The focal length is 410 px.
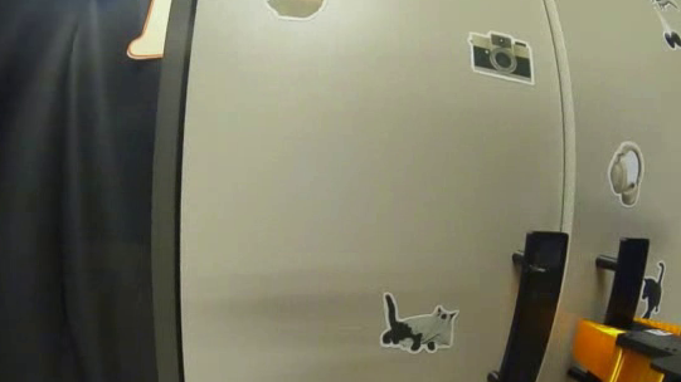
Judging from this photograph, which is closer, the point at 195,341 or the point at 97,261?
the point at 195,341

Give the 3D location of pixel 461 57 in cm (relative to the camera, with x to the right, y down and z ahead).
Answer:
(8.3, -10.2, 24.8)

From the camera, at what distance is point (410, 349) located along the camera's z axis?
241 millimetres

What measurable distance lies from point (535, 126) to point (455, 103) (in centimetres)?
6.2

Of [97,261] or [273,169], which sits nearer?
[273,169]

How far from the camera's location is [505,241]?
0.247 metres

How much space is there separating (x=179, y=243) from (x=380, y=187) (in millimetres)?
125

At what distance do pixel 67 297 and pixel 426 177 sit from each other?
34.56 inches

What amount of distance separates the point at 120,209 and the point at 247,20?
0.750m

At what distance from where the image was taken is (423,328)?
0.242 metres

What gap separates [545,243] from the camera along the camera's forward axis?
21.2 cm

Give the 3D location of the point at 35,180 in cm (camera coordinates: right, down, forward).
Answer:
(-67.0, -4.5, 71.0)

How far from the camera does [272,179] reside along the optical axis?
23.1 centimetres

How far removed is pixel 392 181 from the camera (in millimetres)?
240

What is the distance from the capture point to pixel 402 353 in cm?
24.0

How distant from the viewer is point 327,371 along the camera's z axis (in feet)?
0.771

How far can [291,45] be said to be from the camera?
0.766 ft

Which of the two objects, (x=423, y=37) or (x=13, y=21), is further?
(x=13, y=21)

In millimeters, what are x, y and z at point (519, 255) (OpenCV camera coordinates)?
(119, 45, 243)

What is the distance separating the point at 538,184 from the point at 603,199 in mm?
63

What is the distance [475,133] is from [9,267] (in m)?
0.895
